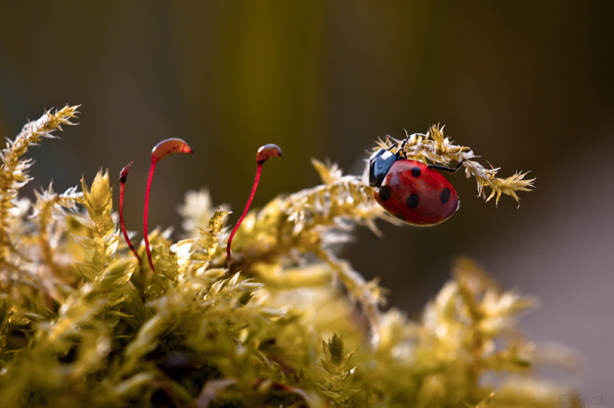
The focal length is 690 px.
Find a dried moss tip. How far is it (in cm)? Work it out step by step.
Position in the image: (454, 155)
Endpoints: (389, 137), (528, 190)
Span in the image = sqrt((528 - 389)**2 + (190 - 137)**2) = 149 px
Actual span ~ 1.0 cm
Distance = focal length * actual span / span in the image = 690 * 1.0 / 149 = 4.6 cm
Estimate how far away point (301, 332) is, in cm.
5.5
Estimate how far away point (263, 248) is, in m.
0.057
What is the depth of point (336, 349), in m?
0.045
